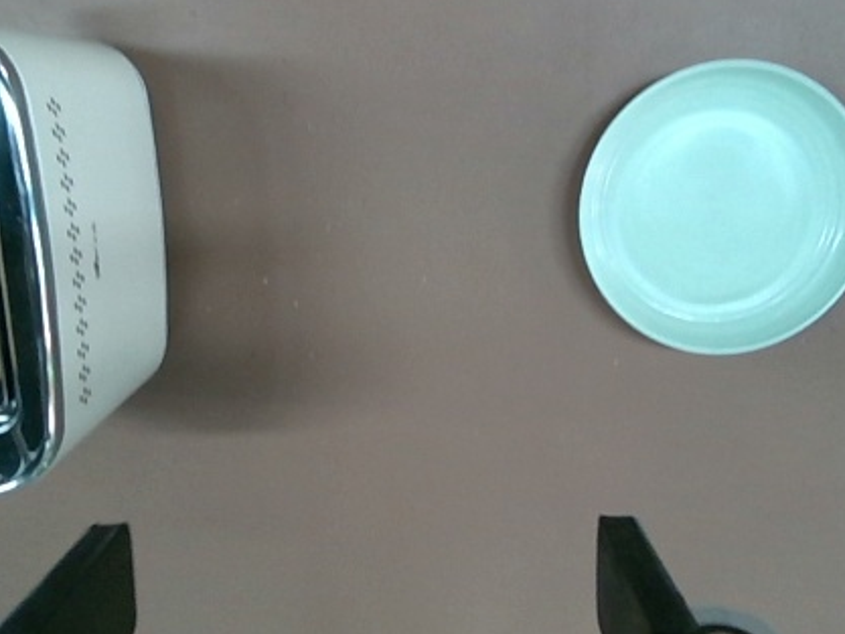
The gap between the jaw tips and the toaster located at x=29, y=126 is about twelve inches.
The straight-line distance between the gripper tips and the pale green plate located at x=730, y=183 is eighteen inches.
